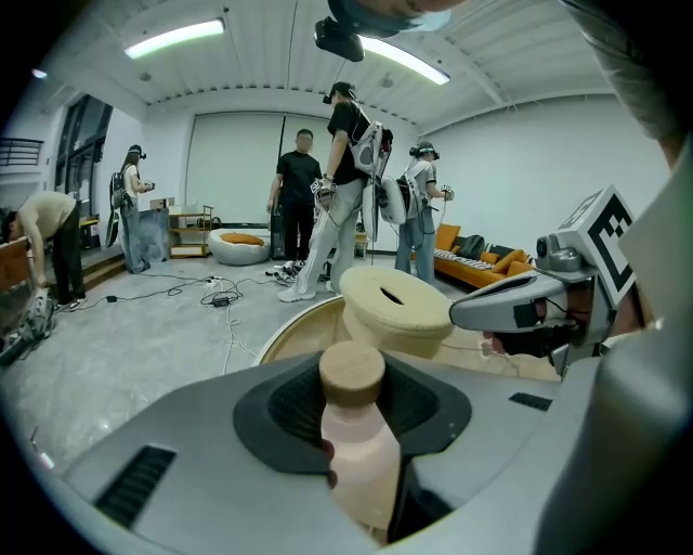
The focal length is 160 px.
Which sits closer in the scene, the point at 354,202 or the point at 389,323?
the point at 389,323

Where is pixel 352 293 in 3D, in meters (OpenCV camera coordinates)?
(0.009, 0.028, 0.244)

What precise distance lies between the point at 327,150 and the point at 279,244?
82.64 inches

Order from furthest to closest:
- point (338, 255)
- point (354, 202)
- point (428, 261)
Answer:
point (428, 261)
point (338, 255)
point (354, 202)

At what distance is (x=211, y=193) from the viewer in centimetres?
229.3

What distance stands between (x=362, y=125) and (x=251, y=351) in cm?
153.7

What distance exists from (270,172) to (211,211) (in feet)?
4.08

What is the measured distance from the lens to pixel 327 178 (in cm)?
98.1

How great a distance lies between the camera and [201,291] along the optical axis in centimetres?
120.1

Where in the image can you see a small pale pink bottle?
[357,446]

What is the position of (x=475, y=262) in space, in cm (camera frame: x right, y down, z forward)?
(163.5, -15.2, 174.3)

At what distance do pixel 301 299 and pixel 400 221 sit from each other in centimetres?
106.1

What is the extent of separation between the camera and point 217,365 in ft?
1.94

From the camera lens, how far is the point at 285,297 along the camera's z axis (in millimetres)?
1247

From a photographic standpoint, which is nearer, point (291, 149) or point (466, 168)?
point (466, 168)

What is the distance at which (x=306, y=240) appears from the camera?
201.2cm

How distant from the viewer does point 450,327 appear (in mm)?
183

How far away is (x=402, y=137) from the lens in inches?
110.19
